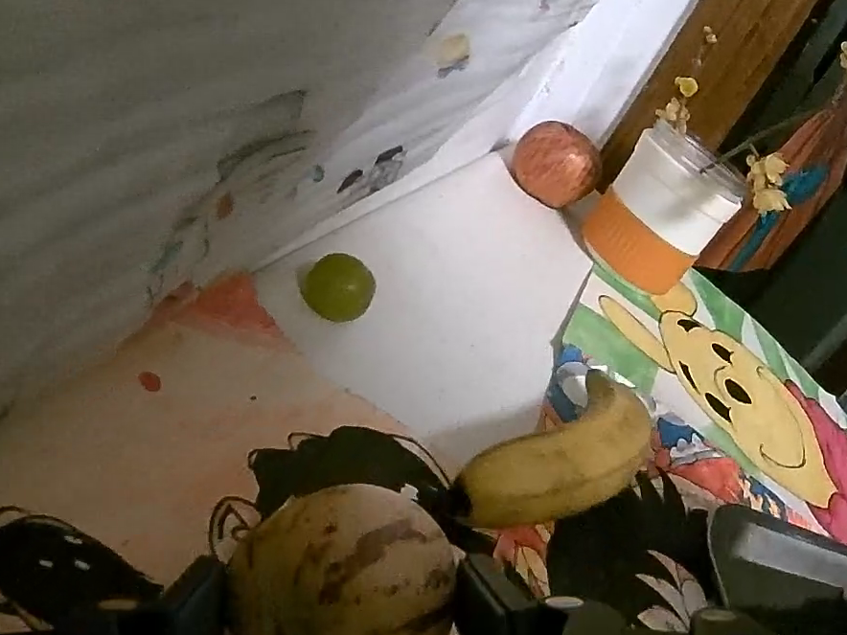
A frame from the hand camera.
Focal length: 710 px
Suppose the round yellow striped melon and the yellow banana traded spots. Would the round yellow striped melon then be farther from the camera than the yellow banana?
yes
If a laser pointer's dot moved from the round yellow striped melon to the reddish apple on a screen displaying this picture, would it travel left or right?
right
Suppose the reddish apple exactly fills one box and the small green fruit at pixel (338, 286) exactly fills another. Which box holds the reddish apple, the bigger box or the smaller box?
the bigger box
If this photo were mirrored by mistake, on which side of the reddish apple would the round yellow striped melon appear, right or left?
right
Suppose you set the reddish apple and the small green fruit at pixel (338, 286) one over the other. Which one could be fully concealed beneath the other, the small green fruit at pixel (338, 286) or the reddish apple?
the small green fruit
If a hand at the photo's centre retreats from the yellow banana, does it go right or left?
left
